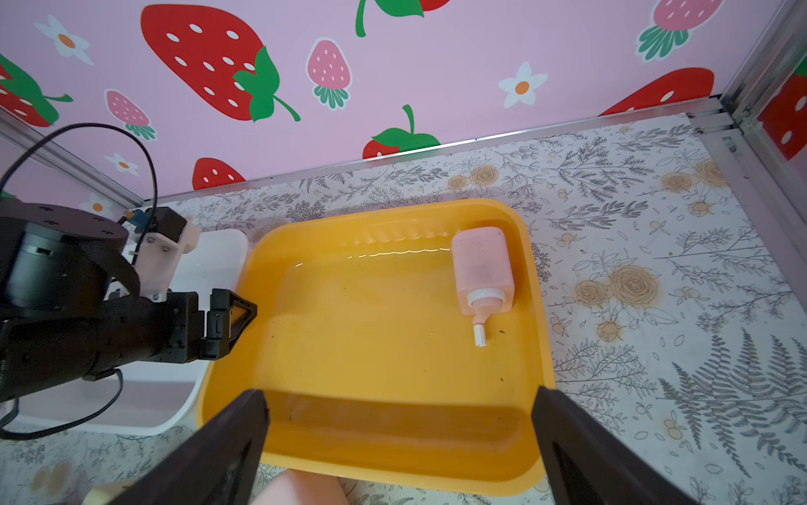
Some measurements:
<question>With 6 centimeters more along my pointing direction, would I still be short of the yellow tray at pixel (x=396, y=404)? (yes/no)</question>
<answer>Yes</answer>
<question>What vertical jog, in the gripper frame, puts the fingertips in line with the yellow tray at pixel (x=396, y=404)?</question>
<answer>Down: 19.4 centimeters</answer>
